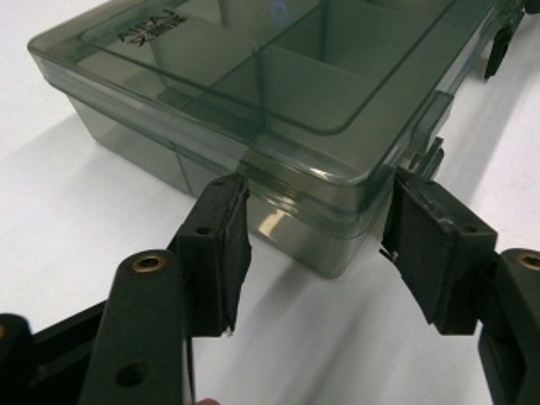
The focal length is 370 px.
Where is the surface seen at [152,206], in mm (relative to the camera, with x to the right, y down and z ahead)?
(-46, 2, 147)

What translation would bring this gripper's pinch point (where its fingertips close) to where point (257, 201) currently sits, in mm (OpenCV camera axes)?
(-21, -8, -10)

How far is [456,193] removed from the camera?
0.142m

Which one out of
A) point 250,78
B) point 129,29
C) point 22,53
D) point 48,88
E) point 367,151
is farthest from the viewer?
point 22,53

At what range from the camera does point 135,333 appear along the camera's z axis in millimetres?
53

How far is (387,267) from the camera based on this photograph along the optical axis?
124 mm

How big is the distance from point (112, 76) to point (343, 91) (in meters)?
0.070

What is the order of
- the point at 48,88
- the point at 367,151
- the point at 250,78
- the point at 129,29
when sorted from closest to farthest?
the point at 367,151 → the point at 250,78 → the point at 129,29 → the point at 48,88

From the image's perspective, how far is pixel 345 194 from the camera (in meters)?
0.082

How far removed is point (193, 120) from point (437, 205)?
6.4 cm

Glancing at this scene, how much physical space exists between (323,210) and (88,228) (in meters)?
0.099

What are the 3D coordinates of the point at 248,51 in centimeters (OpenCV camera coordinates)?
(-0.7, -5.0, 12.1)

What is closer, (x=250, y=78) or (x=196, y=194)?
(x=250, y=78)

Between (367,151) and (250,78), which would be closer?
(367,151)

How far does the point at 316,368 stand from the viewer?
10.6 centimetres

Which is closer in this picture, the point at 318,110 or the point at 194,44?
the point at 318,110

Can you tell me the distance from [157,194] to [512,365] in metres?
0.130

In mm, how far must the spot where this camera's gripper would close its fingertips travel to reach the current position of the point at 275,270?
26

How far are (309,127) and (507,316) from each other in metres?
0.059

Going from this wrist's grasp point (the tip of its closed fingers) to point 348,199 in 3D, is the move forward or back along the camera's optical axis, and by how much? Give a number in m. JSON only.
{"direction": "back", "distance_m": 0.030}

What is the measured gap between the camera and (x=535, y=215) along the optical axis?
0.133 metres

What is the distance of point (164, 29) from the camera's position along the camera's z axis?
5.32 inches

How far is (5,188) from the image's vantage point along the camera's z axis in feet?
0.519

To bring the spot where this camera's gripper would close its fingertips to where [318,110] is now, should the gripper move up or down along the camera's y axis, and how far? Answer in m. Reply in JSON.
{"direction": "up", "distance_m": 0.032}

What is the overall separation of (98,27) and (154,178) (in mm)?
59

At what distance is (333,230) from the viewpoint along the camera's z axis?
0.089m

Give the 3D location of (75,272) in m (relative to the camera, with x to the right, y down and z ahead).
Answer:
(-0.067, 0.024, 0.132)
